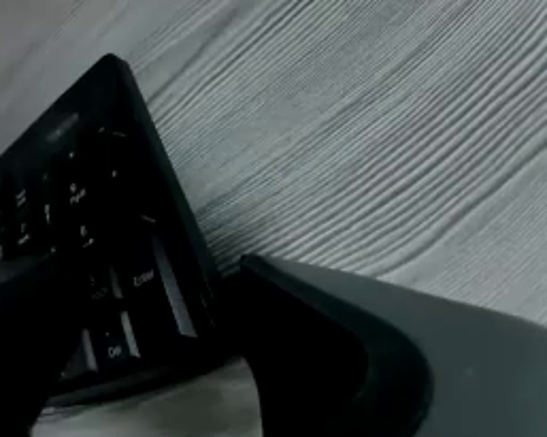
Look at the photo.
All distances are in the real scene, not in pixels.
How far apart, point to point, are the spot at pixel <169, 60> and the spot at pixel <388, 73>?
10.2 centimetres.

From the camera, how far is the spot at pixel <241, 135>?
12.7 centimetres.

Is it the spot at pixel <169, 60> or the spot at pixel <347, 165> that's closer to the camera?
The spot at pixel <347, 165>.

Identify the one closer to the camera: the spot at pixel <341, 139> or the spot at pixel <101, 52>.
The spot at pixel <341, 139>.

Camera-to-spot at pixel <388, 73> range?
11.0 centimetres.

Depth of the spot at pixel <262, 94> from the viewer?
12.4 centimetres.

